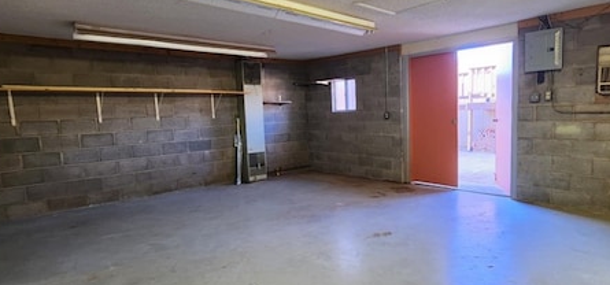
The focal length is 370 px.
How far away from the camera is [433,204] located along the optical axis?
440 cm

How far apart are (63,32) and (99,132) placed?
137cm

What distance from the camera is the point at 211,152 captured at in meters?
6.46

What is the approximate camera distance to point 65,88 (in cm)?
504

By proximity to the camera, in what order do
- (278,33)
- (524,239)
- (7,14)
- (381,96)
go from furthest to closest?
(381,96), (278,33), (7,14), (524,239)

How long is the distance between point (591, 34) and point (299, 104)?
5.10 metres

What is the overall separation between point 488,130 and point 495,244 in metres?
7.45

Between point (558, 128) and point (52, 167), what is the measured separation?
6.18 metres

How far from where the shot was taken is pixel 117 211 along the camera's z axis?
16.4ft

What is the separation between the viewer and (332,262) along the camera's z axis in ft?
9.57

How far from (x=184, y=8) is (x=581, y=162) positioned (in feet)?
14.5

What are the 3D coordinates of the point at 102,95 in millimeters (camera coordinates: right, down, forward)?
(-2694, -635, 5442)

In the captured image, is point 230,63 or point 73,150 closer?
point 73,150

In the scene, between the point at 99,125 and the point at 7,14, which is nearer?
the point at 7,14

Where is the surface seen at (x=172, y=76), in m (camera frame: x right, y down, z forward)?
(-1.98, -1.01, 5.99)

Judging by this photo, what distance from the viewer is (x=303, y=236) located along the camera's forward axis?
3564mm

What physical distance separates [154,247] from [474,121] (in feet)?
29.4

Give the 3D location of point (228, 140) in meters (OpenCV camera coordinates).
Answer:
(-1.27, -0.03, 6.62)

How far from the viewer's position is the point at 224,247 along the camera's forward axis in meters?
3.43

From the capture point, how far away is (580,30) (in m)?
3.64

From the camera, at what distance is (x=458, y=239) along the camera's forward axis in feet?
10.5

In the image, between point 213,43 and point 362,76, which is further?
point 362,76

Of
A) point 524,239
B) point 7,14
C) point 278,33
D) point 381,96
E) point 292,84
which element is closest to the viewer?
point 524,239
